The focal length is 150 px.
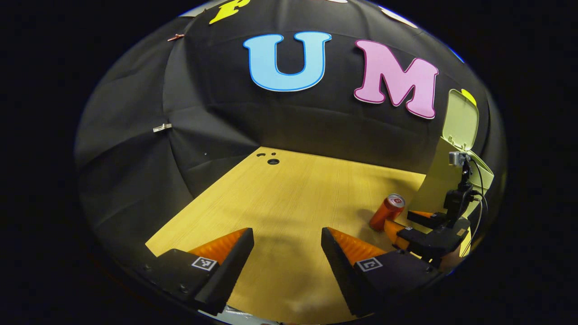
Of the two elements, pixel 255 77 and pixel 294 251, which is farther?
pixel 255 77

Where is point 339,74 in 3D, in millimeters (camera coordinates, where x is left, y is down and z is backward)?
(-176, -359, -386)

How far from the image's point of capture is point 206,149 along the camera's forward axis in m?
0.65

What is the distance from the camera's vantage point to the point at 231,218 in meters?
0.34

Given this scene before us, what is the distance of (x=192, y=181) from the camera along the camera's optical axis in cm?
64.5

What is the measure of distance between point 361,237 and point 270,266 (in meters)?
0.23

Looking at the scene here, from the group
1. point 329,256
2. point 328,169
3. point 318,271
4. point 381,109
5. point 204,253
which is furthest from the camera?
point 328,169

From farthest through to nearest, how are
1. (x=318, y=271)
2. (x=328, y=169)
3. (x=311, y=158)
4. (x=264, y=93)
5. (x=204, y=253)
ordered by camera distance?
(x=311, y=158)
(x=328, y=169)
(x=264, y=93)
(x=318, y=271)
(x=204, y=253)

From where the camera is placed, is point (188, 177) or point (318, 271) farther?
point (188, 177)

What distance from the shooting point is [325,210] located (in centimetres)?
38.3

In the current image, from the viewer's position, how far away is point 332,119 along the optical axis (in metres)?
0.51

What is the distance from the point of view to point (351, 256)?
0.283 feet

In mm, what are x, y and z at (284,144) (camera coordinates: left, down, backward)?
(23, -110, -661)

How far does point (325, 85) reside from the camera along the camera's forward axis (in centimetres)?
42.7

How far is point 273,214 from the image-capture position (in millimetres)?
367

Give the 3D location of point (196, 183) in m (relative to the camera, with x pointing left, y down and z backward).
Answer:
(0.504, 0.113, -0.661)

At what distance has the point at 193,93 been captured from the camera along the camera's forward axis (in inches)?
19.66

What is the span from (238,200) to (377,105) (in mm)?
597

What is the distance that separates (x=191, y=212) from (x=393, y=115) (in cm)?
77.5

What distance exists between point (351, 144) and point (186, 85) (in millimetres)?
828

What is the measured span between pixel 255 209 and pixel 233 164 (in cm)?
44.8

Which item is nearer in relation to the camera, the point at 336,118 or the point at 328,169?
the point at 336,118

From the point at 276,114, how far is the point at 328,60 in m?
0.32
